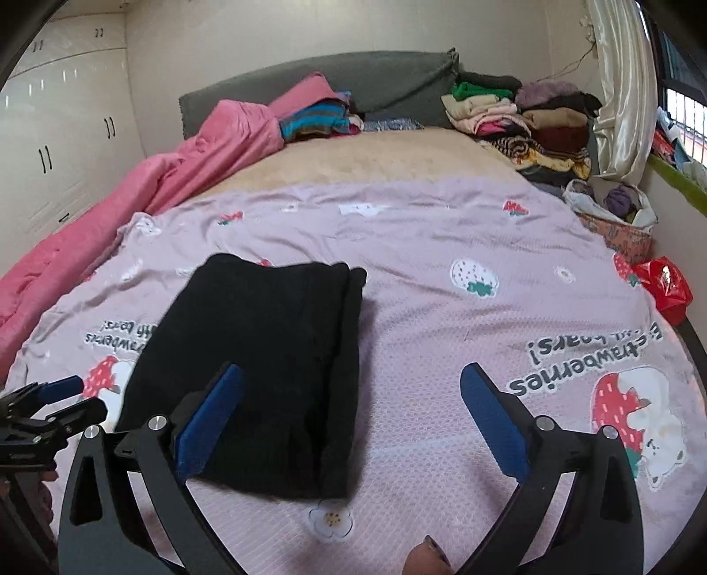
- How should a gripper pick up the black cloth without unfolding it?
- Pinch all the layers together and lift slowly.
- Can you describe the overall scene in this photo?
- A bed in a bedroom is seen from its edge, with a strawberry-patterned sheet on it and a folded black cloth lying on top. Piles of folded fabric and a bunched pink cover sit around the far side, near a grey headboard, with white cupboards on the left and a curtained window on the right. Black gripper parts with blue pads show at the bottom.
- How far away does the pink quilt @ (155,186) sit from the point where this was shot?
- ~74 cm.
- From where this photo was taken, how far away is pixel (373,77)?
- ~142 cm.
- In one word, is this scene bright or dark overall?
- Bright
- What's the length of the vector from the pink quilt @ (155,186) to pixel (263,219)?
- ~63 cm.
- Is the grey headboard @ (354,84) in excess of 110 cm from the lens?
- Yep.
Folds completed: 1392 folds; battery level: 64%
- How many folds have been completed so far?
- So far, 1392 folds have been completed.
